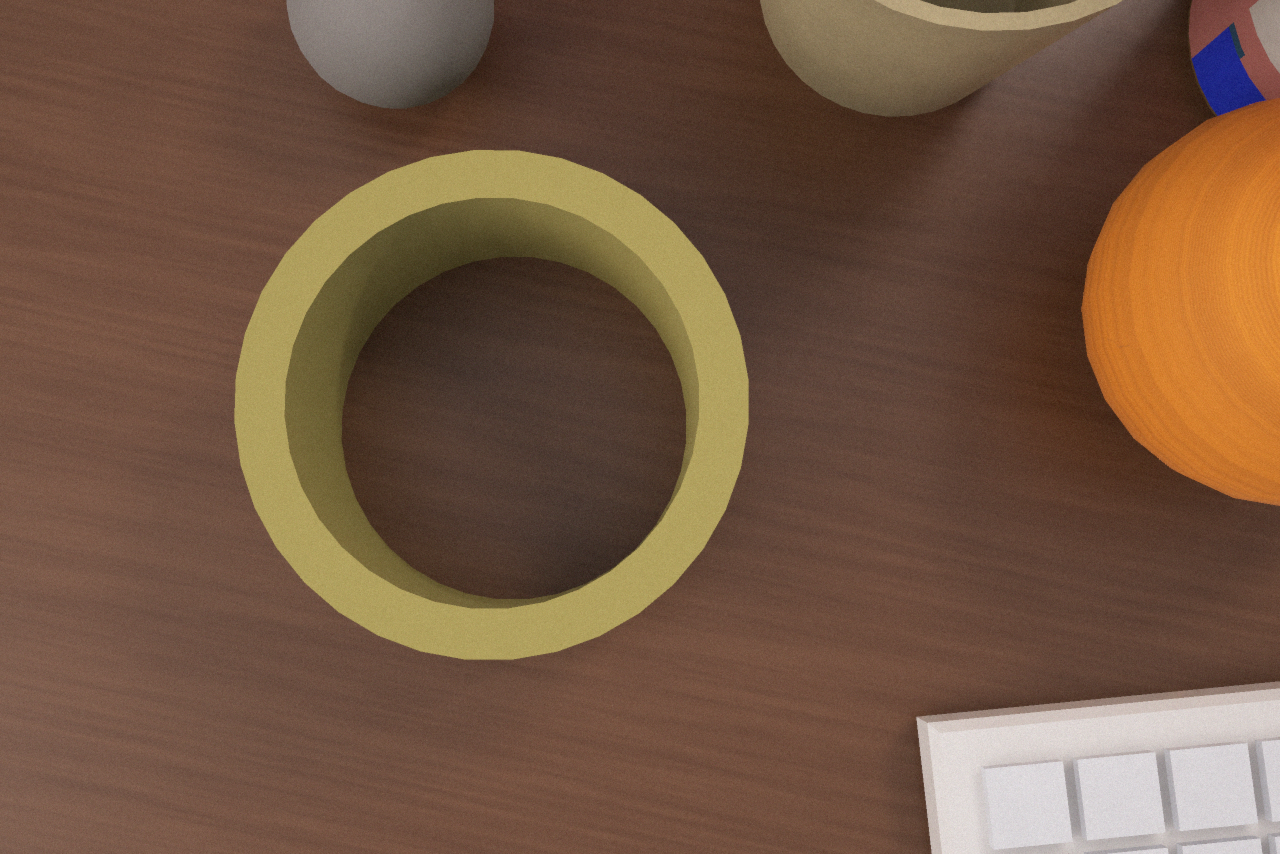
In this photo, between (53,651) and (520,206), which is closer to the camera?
(520,206)

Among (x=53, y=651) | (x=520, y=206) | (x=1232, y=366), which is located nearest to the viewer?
(x=1232, y=366)

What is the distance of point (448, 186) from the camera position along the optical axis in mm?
240

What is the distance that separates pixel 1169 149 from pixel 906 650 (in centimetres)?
11.6

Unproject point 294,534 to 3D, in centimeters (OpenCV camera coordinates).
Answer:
(-6.3, 1.9, 23.4)

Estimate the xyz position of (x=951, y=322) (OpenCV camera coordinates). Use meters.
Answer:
(0.069, -0.023, 0.288)

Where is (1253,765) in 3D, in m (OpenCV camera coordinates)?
(0.126, 0.070, 0.265)

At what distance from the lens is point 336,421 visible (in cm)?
27.8

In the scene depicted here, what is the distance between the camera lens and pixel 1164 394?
237 mm

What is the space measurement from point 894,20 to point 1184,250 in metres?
0.07

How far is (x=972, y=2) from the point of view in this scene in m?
0.29

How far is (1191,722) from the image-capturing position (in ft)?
0.87

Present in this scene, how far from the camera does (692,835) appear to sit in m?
0.28

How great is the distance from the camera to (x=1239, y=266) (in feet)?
0.73

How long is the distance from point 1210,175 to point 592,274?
0.415 feet

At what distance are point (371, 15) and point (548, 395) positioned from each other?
8.7 cm

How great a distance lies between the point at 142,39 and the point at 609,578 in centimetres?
16.7

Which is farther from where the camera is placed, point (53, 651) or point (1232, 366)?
point (53, 651)

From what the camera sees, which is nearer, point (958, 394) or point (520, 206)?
point (520, 206)

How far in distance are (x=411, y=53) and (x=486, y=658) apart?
0.394 feet

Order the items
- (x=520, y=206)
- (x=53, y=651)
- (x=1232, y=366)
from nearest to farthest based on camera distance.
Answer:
(x=1232, y=366) < (x=520, y=206) < (x=53, y=651)

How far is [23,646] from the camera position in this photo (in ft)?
0.91

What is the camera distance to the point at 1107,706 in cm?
26.8
